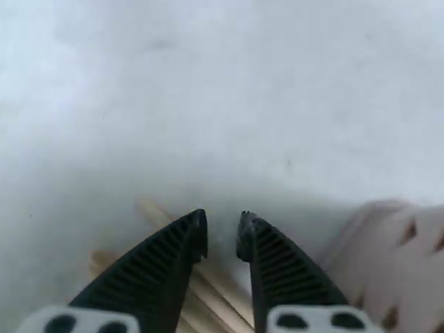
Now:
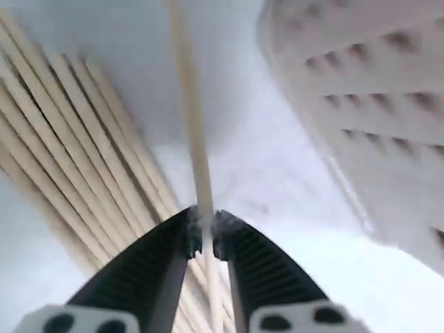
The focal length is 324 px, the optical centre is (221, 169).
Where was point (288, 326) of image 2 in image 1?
on the gripper
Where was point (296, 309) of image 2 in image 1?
on the gripper
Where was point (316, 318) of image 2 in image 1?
on the gripper
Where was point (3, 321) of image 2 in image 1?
out of view
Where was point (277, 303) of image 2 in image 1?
on the gripper
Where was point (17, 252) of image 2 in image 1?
out of view
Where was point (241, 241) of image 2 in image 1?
on the gripper
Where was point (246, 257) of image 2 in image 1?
on the gripper
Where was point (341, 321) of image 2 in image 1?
on the gripper
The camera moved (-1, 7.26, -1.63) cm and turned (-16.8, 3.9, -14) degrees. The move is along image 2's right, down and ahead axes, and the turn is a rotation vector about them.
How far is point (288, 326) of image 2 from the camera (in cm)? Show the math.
In image 1: it moves with the camera, so can't triangulate
Depth by eye ≈ 7.4 cm
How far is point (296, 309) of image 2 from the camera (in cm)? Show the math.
In image 1: it moves with the camera, so can't triangulate
Depth by eye ≈ 7.9 cm
